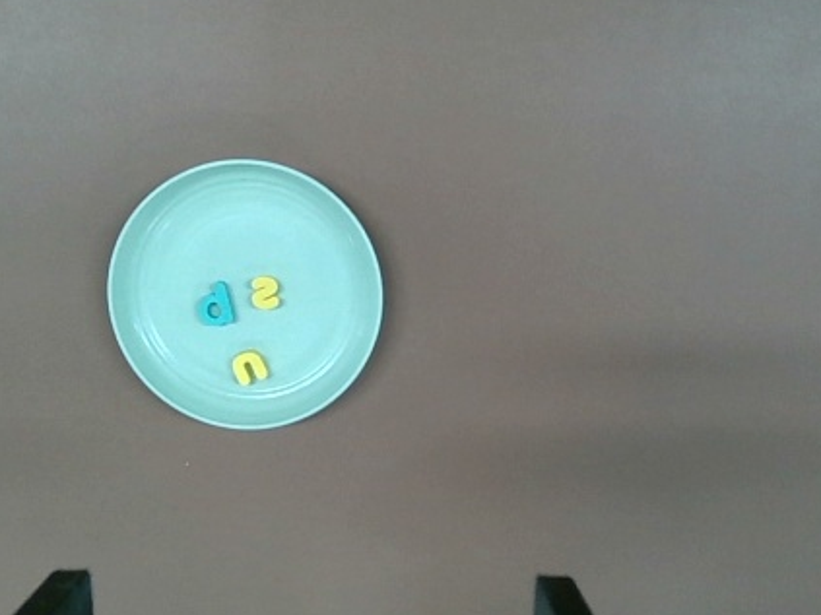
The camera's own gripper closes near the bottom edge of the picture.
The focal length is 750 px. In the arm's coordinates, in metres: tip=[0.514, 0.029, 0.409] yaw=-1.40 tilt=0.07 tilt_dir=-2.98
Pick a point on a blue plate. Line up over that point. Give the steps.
Blue plate: pixel (224, 224)
Going straight down, the gripper lands at: (350, 300)
Error right in the image ≈ -0.091 m
Error up in the image ≈ 0.057 m
Image right, in the arm's axes = (cos(yaw), sin(yaw)) = (cos(-1.40), sin(-1.40)) = (0.170, -0.985)
Image up, in the arm's axes = (-sin(yaw), cos(yaw)) = (0.985, 0.170)
Move = error right * image right + error up * image up = -0.091 * (0.170, -0.985) + 0.057 * (0.985, 0.170) = (0.041, 0.099) m
New position = tip + move = (0.514, 0.029) + (0.041, 0.099) = (0.555, 0.128) m
Length of the move = sqrt(0.041^2 + 0.099^2) = 0.107 m
Lined up to begin with (within 0.02 m)? 0.107 >= 0.02, so no
